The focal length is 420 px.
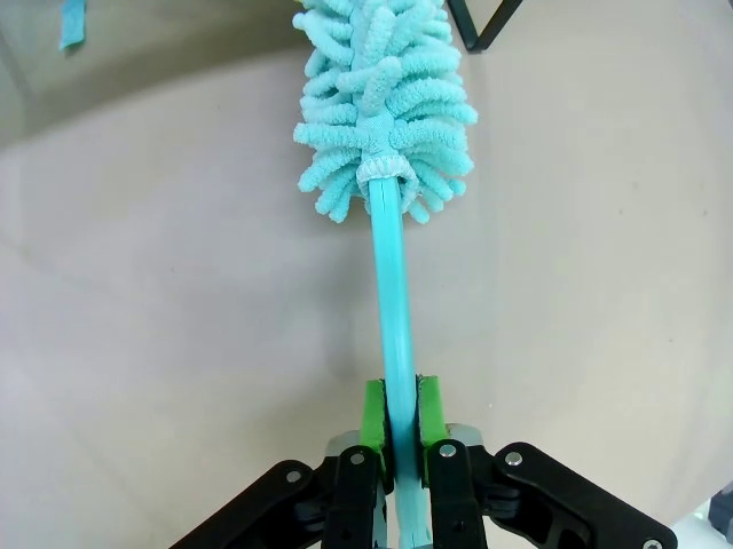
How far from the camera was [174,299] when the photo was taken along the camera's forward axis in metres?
0.212

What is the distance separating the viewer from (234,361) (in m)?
0.215

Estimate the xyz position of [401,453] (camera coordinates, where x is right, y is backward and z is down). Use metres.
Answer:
(0.010, -0.128, 0.056)

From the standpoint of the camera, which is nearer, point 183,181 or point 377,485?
point 377,485

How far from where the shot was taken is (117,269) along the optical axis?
207 millimetres

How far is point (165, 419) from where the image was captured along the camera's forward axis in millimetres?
210

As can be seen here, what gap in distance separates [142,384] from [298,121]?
0.175 metres

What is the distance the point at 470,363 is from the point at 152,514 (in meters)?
0.219

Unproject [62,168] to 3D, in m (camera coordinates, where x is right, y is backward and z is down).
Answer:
(-0.193, -0.202, -0.071)

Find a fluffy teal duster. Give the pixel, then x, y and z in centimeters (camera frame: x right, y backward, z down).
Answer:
(384,103), at (0.4, -13.2, -6.0)

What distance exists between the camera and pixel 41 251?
0.200m

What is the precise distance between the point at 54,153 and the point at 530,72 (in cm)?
31.6

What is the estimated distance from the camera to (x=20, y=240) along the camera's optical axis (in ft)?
0.649

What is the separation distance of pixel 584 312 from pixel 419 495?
0.175m

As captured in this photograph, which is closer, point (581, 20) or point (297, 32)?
point (297, 32)

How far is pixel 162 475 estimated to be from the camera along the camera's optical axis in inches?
8.21

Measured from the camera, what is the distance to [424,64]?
0.430 feet

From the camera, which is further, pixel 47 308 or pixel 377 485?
pixel 47 308
